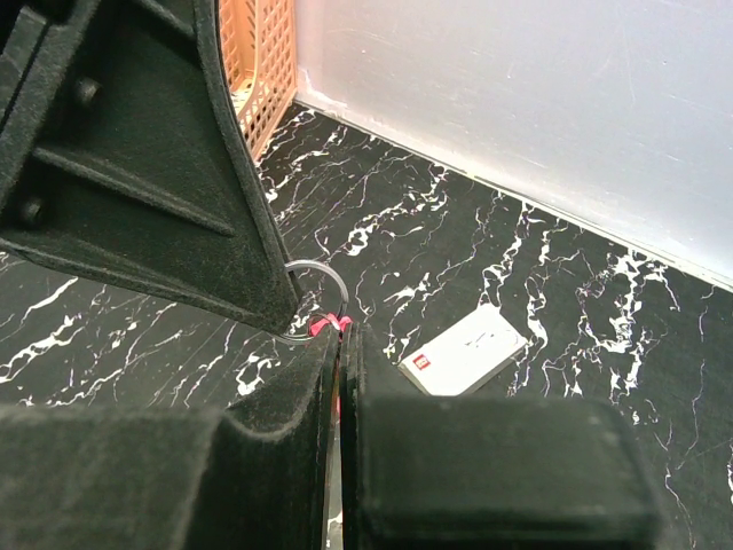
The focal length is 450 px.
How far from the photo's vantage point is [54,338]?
1.382 feet

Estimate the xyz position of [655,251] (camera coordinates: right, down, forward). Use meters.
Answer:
(0.351, -0.034, 0.543)

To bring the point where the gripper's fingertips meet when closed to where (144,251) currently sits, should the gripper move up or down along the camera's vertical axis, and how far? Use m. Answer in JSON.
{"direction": "up", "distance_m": 0.024}

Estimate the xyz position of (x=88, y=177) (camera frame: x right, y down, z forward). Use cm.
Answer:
(-6.3, -2.3, 10.2)

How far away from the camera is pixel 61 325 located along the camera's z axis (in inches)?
16.91

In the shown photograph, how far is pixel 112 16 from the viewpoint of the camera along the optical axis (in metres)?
0.092

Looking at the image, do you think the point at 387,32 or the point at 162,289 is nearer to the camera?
the point at 162,289

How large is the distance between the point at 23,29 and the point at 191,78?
0.032m

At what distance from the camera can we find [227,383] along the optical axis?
409mm

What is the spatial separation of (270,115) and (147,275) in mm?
536

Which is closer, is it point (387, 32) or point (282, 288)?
point (282, 288)

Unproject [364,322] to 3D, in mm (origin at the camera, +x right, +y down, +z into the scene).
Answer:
(-3, 44, 457)

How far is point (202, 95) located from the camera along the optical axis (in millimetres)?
109

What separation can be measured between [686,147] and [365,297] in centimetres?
37.7

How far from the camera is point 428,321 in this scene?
0.463 m

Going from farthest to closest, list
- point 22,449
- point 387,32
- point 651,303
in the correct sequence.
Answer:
1. point 387,32
2. point 651,303
3. point 22,449

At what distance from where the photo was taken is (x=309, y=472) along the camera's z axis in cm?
7.6

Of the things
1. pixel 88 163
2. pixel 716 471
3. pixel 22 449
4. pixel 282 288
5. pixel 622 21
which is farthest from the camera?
pixel 622 21

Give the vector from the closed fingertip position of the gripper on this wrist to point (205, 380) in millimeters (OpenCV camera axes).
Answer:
(-139, 76, 259)

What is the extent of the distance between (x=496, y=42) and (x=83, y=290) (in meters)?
0.518

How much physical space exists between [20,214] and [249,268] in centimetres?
5.5

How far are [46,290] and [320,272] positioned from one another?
0.909 ft

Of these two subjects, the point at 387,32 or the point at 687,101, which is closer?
the point at 687,101

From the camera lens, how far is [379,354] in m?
0.109

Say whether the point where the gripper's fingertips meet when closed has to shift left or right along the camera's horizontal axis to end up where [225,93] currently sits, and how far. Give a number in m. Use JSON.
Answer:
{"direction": "left", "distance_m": 0.026}

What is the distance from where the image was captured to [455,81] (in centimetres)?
55.6

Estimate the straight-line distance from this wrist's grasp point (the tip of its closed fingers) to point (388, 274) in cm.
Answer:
34.7
